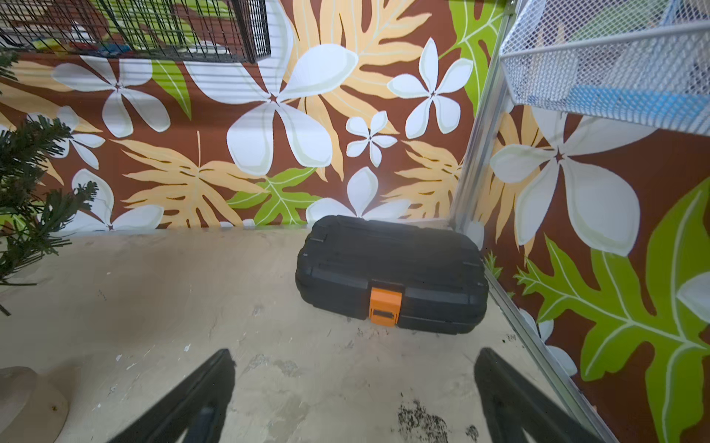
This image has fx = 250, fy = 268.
Of the orange latch and the black case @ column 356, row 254, the fingertips are closer to the orange latch.
